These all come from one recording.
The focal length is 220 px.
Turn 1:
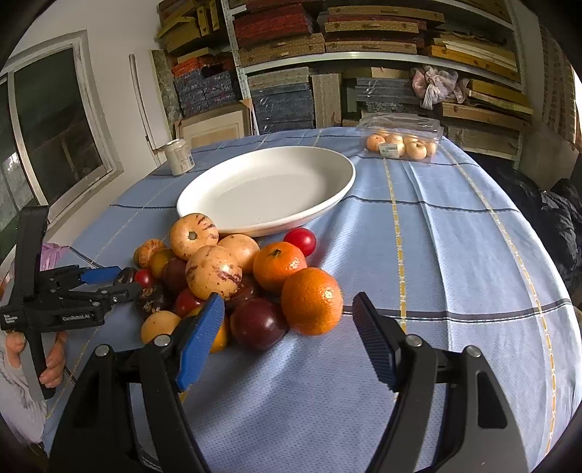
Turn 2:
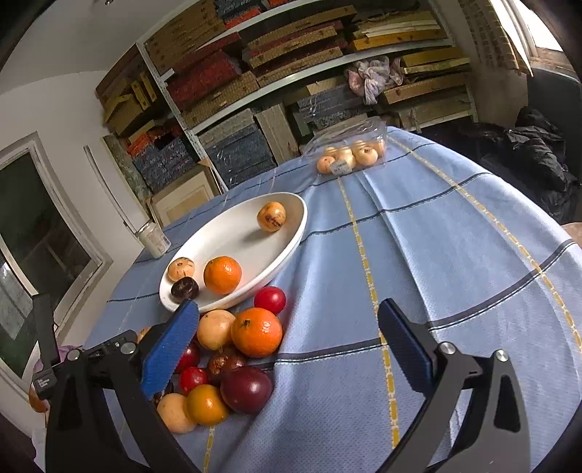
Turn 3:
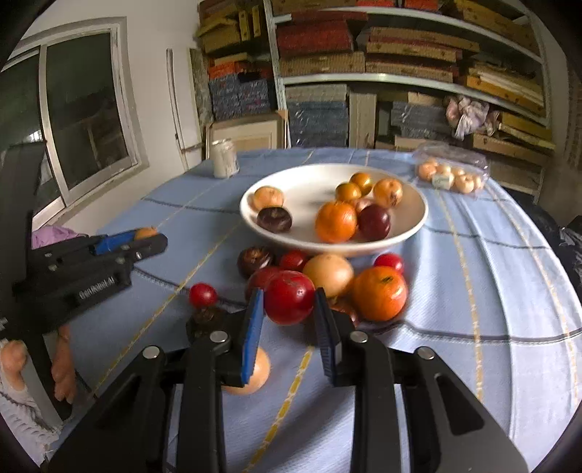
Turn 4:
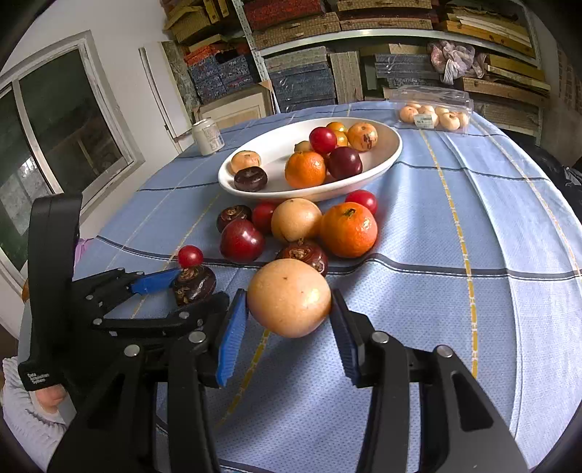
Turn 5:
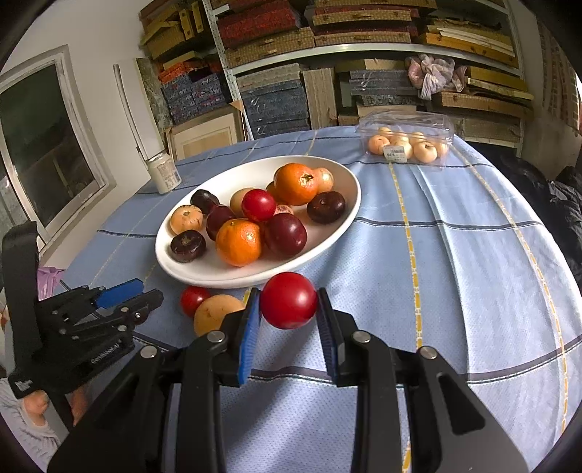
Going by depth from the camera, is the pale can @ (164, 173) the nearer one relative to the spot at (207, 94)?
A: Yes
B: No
A
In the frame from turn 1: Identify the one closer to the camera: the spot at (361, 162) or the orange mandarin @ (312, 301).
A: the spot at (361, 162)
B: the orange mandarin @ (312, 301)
B
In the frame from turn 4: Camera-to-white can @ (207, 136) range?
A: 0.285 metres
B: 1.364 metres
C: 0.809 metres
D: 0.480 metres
D
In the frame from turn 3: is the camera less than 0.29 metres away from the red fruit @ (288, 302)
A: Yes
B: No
A
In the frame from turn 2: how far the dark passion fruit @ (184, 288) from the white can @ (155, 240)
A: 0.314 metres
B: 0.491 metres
A
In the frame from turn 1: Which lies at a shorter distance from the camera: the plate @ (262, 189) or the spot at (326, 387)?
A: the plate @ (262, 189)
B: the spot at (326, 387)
B
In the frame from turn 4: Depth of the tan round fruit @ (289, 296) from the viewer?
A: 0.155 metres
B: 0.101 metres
B
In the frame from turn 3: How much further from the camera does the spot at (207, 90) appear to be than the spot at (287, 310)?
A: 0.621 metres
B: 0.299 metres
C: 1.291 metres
C
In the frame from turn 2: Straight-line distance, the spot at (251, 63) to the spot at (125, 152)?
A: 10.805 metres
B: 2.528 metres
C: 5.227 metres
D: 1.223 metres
D
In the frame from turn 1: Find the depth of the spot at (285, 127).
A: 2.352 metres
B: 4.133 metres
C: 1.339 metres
C
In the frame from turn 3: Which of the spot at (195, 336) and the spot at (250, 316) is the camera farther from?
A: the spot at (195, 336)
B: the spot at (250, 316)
A
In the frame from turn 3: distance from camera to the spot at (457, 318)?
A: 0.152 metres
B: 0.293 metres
A
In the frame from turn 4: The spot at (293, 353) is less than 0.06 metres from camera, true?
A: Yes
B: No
B
